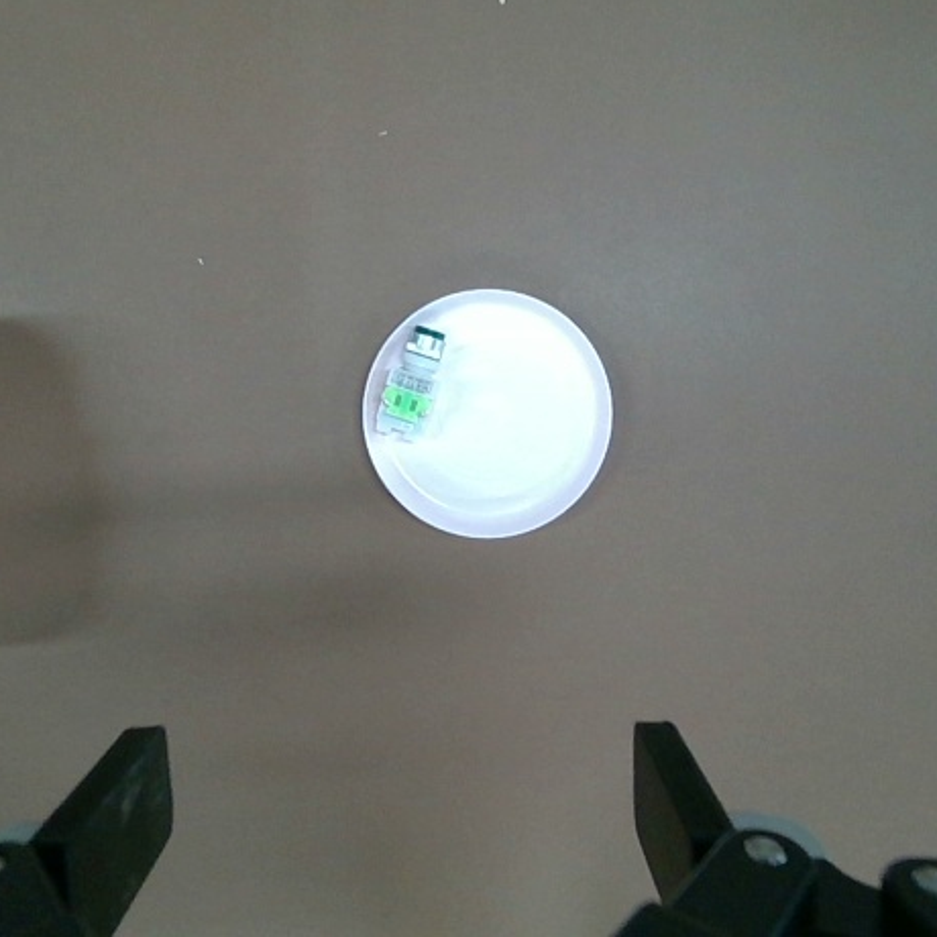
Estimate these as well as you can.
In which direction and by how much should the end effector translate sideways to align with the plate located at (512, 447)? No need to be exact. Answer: right: 2 in
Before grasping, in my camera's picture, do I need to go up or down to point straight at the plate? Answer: up
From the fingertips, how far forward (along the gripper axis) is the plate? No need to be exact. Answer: 17 in
